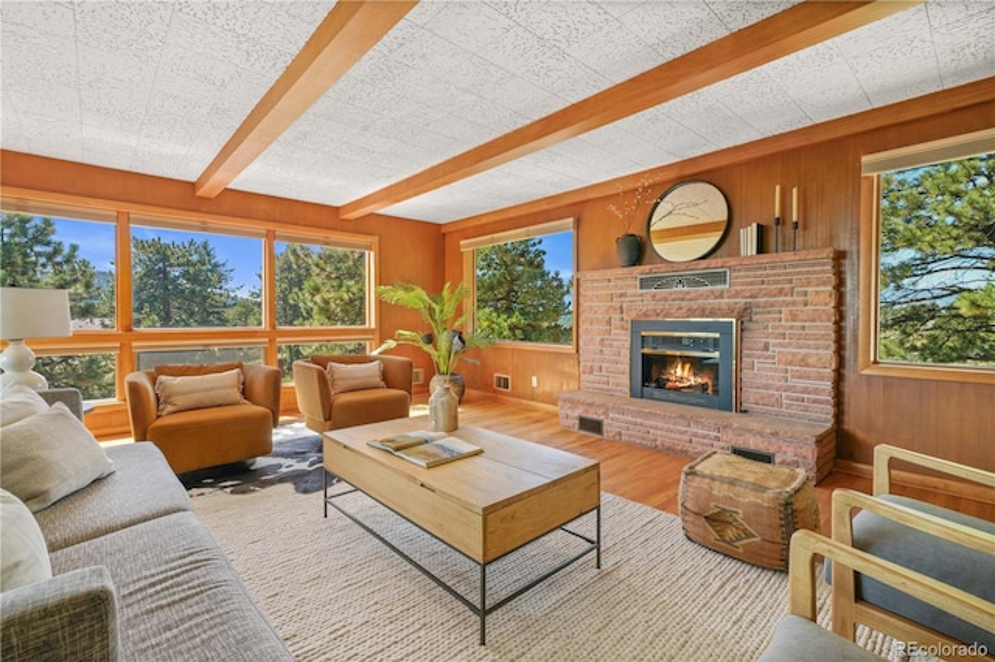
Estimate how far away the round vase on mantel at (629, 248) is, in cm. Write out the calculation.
Opposite edges: (629, 233), (629, 267)
True size: about 32.7 cm
Size in pixels = 267 - 233 = 34 px
Focal length: about 460 px
Distance from the camera = focal length * true size / size in pixels = 460 * 32.7 / 34 = 442.4 cm
